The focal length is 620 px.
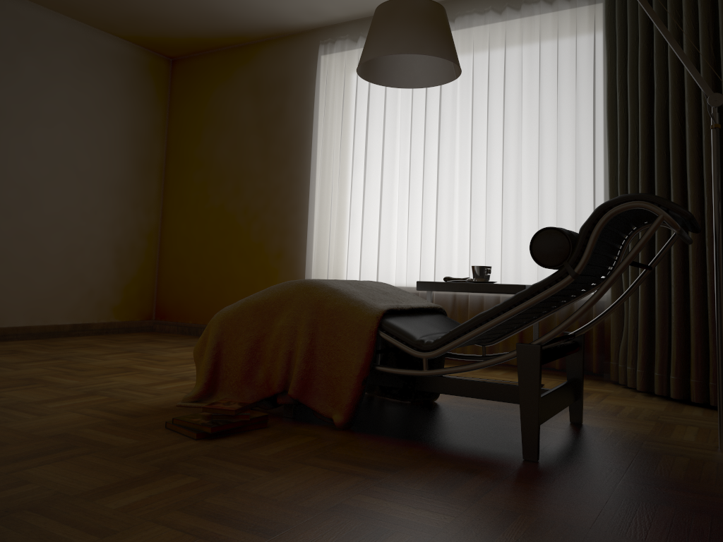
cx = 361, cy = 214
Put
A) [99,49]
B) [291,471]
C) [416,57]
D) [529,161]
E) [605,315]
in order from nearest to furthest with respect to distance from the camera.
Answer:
[291,471]
[605,315]
[416,57]
[529,161]
[99,49]

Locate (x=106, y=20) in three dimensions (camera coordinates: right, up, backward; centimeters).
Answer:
(-200, 153, -489)

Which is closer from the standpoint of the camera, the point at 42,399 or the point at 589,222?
the point at 589,222

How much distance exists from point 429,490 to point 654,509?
53 centimetres

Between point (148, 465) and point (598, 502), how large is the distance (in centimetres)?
116

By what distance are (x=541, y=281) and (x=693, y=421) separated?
113 centimetres

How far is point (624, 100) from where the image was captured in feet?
11.1

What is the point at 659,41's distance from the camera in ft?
10.3

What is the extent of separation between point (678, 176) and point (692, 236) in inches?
11.7

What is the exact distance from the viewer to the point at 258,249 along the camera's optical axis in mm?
4975

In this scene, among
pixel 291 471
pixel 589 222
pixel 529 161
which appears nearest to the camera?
pixel 291 471

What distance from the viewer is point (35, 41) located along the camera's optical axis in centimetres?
463

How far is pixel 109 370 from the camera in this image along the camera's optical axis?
128 inches

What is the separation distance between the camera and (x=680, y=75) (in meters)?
3.03

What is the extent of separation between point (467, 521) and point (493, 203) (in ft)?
8.98

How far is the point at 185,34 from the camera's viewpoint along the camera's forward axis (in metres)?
5.13

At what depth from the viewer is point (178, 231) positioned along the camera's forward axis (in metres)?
5.46

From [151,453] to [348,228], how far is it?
2.80 meters

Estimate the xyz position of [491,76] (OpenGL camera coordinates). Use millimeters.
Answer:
(838, 891, -4013)

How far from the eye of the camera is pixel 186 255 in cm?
538

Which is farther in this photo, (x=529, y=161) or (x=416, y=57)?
(x=529, y=161)

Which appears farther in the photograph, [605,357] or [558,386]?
[605,357]

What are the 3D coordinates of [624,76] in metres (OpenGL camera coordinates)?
(1.44, 0.76, -3.41)
